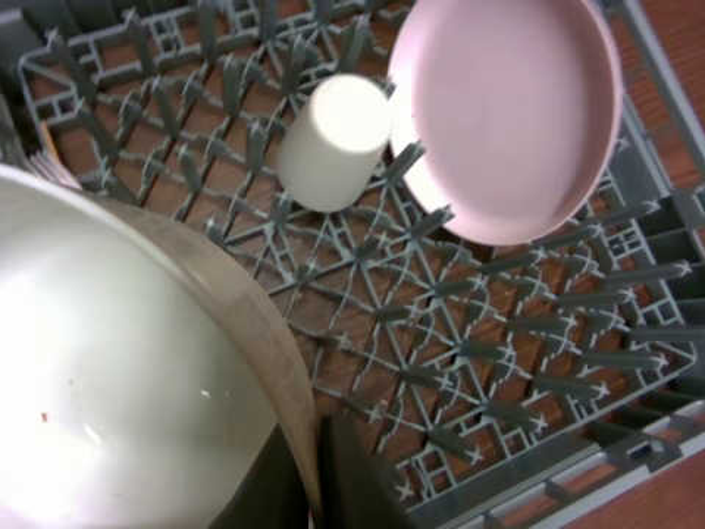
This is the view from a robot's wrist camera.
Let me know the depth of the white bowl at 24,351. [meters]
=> 0.121 m from the camera.
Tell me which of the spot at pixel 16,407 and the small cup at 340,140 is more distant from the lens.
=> The small cup at 340,140 is farther.
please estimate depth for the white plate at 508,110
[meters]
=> 0.338 m, roughly.
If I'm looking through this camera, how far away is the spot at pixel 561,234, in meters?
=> Looks like 0.427 m.
